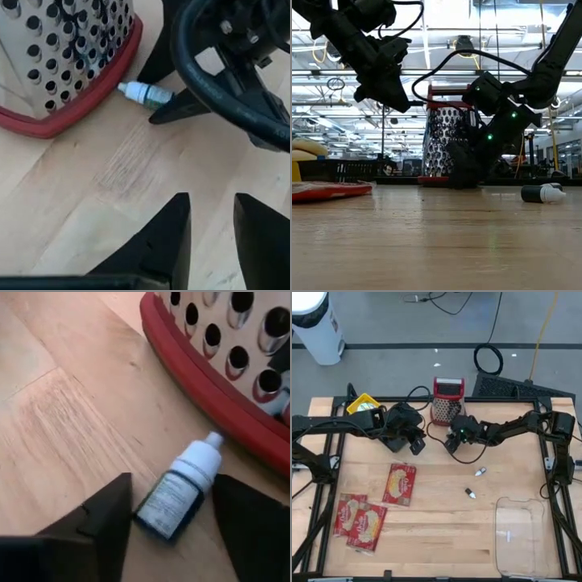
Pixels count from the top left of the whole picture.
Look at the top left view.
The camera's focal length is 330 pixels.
Q: The bottle at (140, 93) — depth? No need to be exact.
A: I'd estimate 0.28m.
Q: How far is the point at (149, 33) from me, looking through this camera? No need to be exact.
A: It's roughly 0.32m from the lens.
Q: Tell me the distance between the camera and the point at (9, 38). No need to be exact.
A: 0.18m or so.
